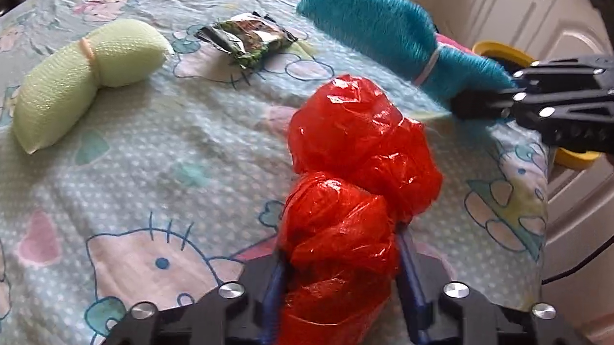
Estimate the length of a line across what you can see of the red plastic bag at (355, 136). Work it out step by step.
Real size ≈ 6.6 cm
Edge pixels: (298, 109), (441, 179)
Apparent size = √((441 - 298)² + (179 - 109)²) = 159 px
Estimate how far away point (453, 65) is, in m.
0.170
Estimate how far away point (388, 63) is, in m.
0.172
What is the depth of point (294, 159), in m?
0.125
